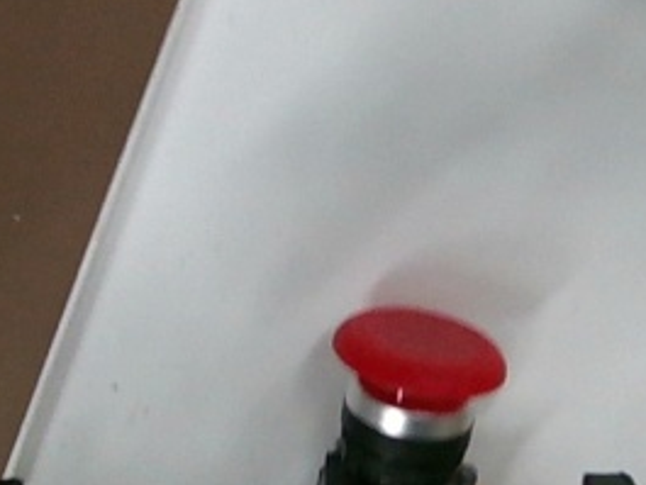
Prompt: For this image, determine the depth of the point at 557,45. Roughly is fine. Answer in a sentence.
Response: The point at 557,45 sits about 23 centimeters away.

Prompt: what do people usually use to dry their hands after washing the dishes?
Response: a kitchen towel

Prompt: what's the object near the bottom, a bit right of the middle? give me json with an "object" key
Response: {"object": "push button"}

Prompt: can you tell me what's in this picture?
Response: a red mushroom-style push button with a silver collar and black base sits in front of a plain white surface, with a brown area off to the left.

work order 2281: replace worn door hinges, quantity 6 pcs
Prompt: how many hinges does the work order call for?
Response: it calls for 6 pcs.

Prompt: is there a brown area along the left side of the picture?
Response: yes, there's a brown area on the left.

